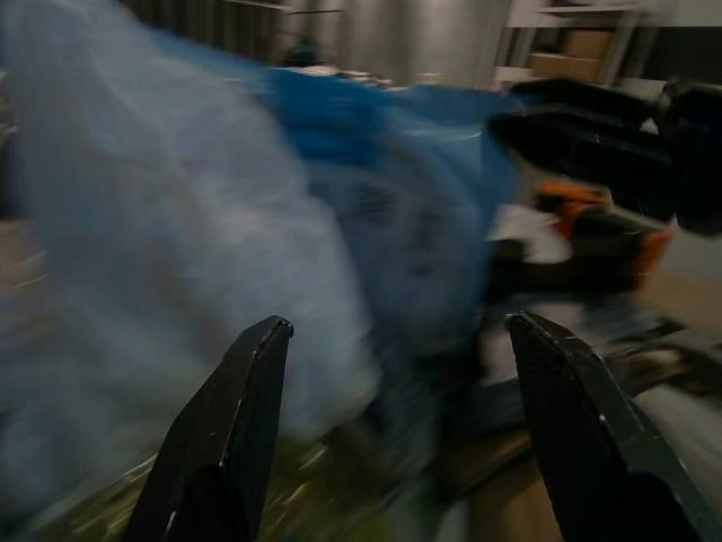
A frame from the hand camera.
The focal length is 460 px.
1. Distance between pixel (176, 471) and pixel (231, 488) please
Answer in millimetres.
It's about 8 mm.
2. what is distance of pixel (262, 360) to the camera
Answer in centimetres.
8.7 cm, roughly.
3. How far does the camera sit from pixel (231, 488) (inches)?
2.6 in or so.
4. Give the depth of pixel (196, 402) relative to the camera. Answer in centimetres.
7.5 cm, roughly.
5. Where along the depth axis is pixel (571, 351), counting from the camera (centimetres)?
Its depth is about 8.3 cm.
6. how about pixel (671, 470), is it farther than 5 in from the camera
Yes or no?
no
